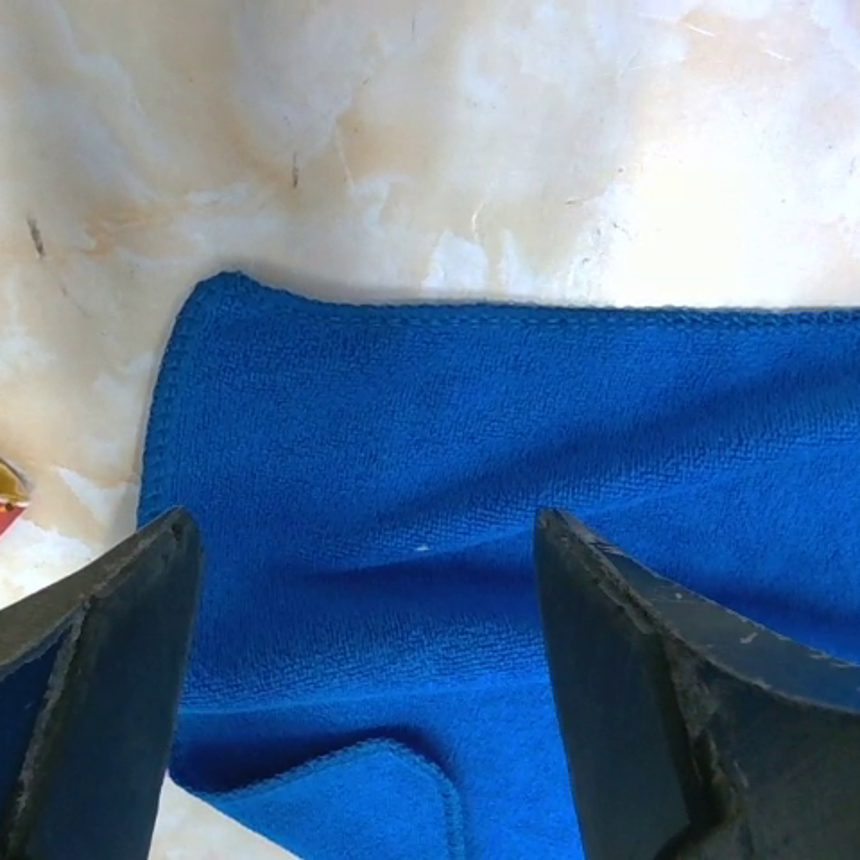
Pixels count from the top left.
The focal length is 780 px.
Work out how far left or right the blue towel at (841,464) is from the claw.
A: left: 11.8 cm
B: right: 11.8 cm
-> B
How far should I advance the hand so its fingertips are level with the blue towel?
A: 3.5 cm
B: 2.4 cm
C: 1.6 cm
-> A
